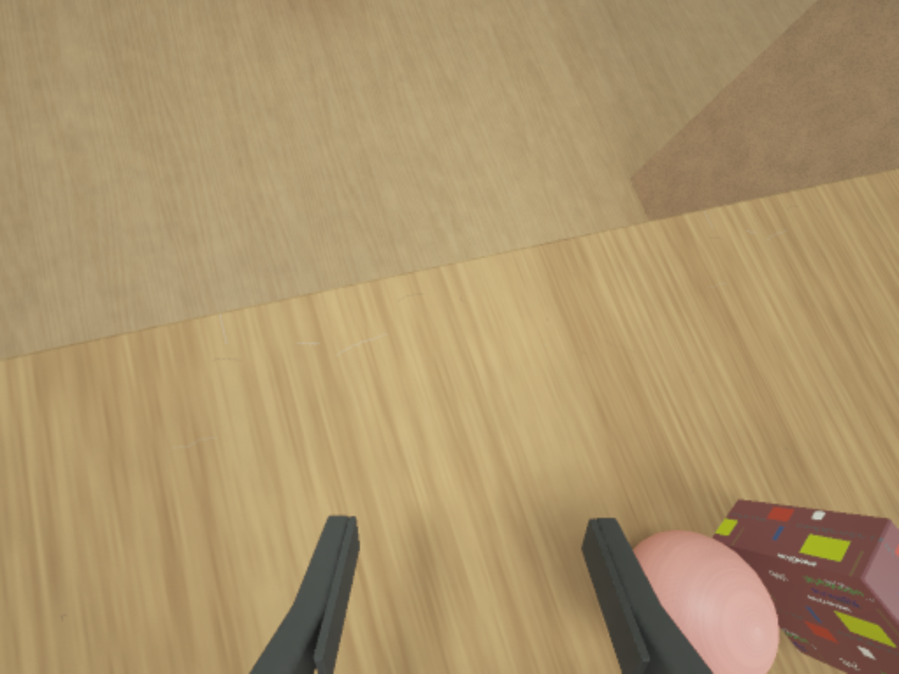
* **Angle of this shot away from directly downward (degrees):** 21 degrees
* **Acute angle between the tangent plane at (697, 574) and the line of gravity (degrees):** 41 degrees
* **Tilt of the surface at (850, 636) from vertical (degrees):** 0 degrees
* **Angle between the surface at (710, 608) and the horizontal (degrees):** 35 degrees
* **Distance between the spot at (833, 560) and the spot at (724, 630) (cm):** 7.2 centimeters
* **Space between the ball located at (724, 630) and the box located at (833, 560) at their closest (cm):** 2.0 centimeters
